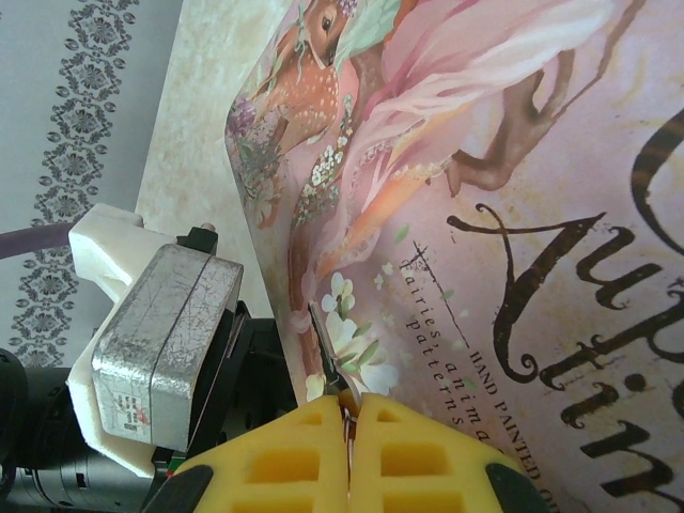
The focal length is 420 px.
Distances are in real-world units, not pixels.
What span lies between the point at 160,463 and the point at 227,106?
328 millimetres

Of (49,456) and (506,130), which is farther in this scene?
(49,456)

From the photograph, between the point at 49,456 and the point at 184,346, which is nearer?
the point at 184,346

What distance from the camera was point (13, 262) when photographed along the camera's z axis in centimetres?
56.5

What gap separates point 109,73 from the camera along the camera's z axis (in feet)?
1.84

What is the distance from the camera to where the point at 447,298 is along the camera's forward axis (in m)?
0.09

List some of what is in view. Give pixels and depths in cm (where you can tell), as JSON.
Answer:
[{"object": "key", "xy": [325, 358]}, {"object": "pink tin", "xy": [481, 215], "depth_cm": 8.3}]

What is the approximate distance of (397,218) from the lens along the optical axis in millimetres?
101

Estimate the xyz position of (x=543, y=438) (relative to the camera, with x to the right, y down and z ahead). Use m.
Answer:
(0.033, 0.029, 0.069)

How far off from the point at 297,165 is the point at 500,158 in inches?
3.07

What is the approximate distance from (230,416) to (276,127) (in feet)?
0.35

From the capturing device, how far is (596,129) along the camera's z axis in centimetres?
6.7

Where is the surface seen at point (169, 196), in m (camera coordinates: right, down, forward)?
(-0.195, -0.073, 0.472)

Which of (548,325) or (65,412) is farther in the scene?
(65,412)

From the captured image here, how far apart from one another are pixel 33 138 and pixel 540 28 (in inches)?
25.35

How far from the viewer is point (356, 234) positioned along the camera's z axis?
0.11 meters

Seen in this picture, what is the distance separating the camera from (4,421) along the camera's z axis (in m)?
0.14

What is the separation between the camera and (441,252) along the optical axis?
0.295 ft
